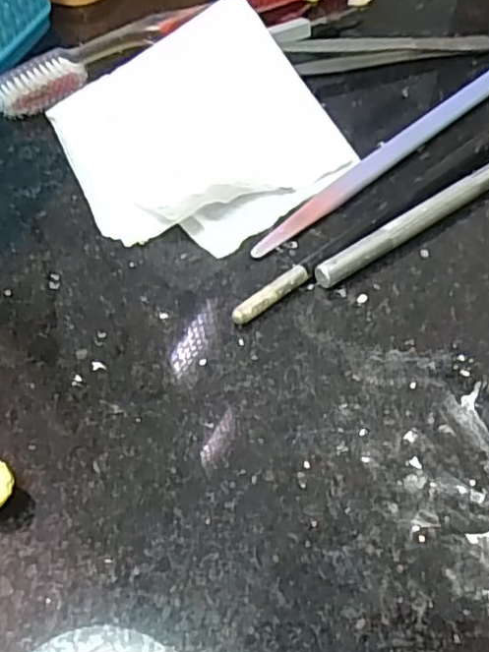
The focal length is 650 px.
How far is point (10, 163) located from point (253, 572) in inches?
7.41

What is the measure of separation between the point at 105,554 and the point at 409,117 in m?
0.205

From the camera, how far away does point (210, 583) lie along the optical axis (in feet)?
0.519

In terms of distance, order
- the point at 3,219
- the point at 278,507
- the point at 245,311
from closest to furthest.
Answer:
the point at 278,507
the point at 245,311
the point at 3,219

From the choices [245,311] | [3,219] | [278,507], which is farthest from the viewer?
[3,219]

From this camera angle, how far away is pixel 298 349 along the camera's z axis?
20.1cm

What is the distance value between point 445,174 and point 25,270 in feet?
0.495

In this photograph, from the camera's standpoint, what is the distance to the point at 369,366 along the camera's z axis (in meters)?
0.195

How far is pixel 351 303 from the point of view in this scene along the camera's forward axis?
0.693ft

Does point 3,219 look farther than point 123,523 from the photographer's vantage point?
Yes

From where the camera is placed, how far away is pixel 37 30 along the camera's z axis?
313 millimetres

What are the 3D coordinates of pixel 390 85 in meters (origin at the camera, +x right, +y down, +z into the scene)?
(0.062, -0.100, 0.285)

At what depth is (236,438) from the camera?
183mm

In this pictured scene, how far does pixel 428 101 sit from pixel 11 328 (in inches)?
7.38

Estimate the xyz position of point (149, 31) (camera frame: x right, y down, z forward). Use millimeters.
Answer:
(-41, -127, 303)

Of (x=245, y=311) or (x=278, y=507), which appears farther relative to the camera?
(x=245, y=311)

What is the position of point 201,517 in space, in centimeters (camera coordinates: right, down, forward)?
(-1.1, 5.2, 16.9)

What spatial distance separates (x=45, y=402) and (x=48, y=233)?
7.3 cm

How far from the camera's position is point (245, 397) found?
0.627 ft

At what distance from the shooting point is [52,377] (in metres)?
0.201

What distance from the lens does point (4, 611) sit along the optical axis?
15.7 centimetres

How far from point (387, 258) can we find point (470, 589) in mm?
111
